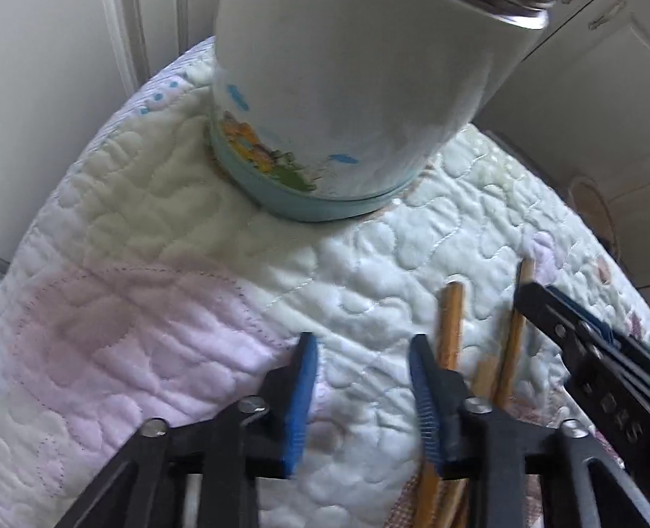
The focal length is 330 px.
<question>Which of the white cup at (x=344, y=92) or the point at (x=256, y=159) is the shorter distance from the camera?</question>
<answer>the white cup at (x=344, y=92)</answer>
<question>Which of the point at (x=572, y=124) or the point at (x=348, y=91) is the shorter distance from the camera?</question>
<answer>the point at (x=348, y=91)</answer>
<question>Which of the point at (x=442, y=319) or the point at (x=330, y=426) is the shorter distance from the camera?</question>
<answer>the point at (x=330, y=426)</answer>
<question>In three-dimensional space, how far apart are the white cup at (x=344, y=92) and the point at (x=169, y=190)?</question>
<answer>9.3 cm</answer>
<question>Let me know the depth of the point at (x=169, y=190).</question>
<answer>13.1 cm</answer>
<question>From the camera, how far is the point at (x=219, y=175)?</question>
<answer>13.8 cm</answer>
